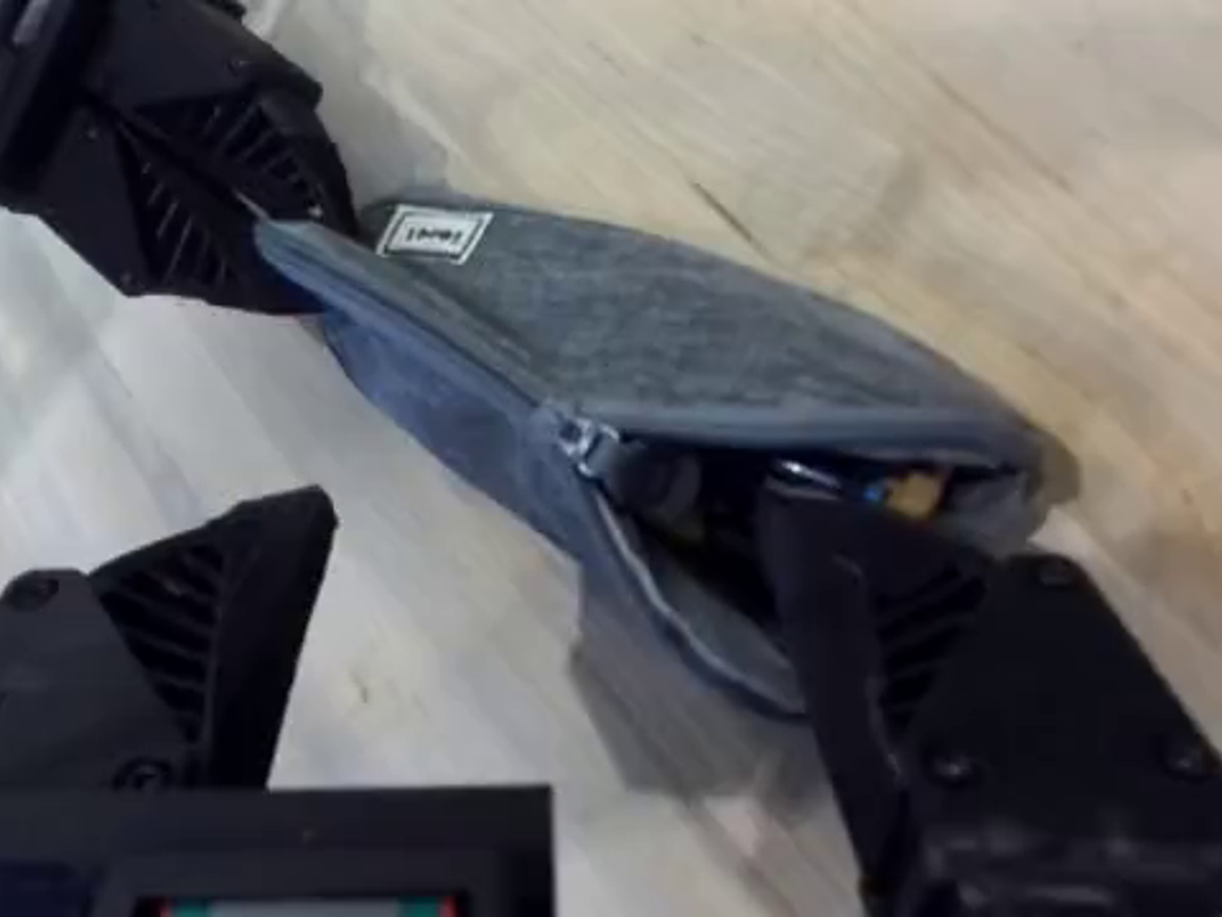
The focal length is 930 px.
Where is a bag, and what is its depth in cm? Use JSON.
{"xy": [619, 378], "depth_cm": 22.2}
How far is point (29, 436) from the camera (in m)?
0.450
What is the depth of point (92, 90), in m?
0.291
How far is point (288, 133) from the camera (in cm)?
28.3
